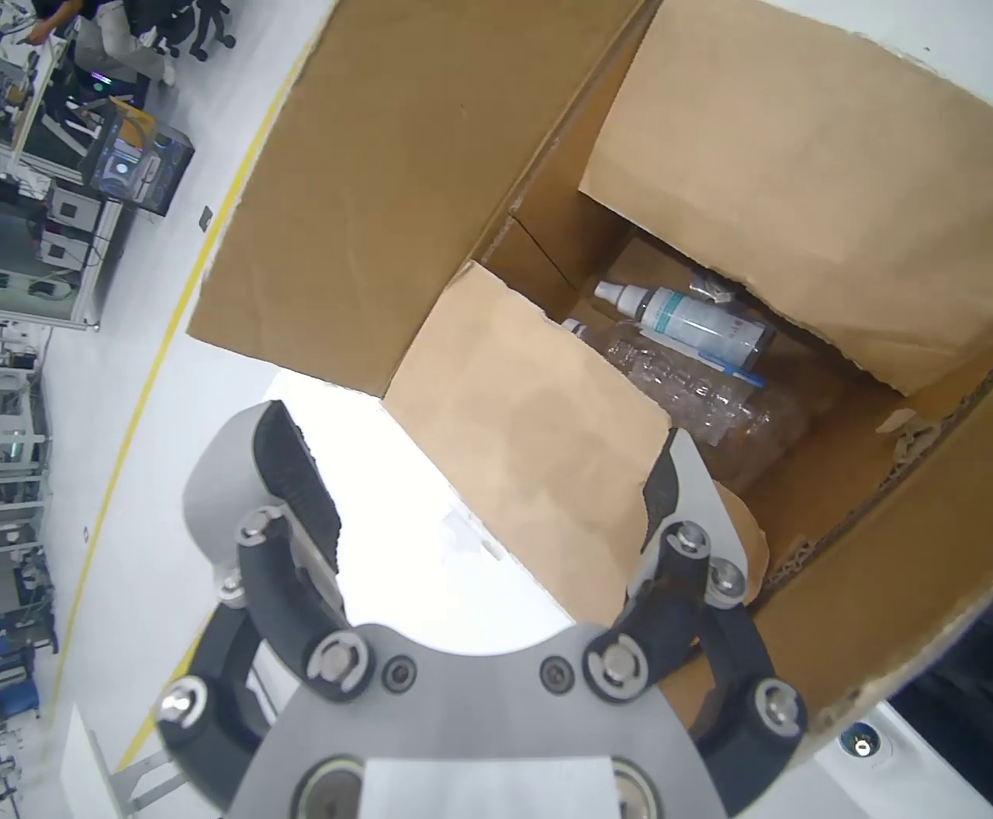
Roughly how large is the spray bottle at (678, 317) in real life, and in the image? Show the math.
Physical size ≈ 14.0 cm
Edge pixels: (597, 285), (762, 350)
Size in pixels = √((762 - 597)² + (350 - 285)²) = 177 px
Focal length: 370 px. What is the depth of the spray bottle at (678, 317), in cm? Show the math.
Distance from the camera = focal length × physical size / size in pixels = 370 × 14.0 / 177 = 29.3 cm
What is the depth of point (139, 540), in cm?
213.6
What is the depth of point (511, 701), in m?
0.057
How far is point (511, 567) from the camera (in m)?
0.391
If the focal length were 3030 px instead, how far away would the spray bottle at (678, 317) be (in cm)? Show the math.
Distance from the camera = focal length × physical size / size in pixels = 3030 × 14.0 / 177 = 239.7 cm
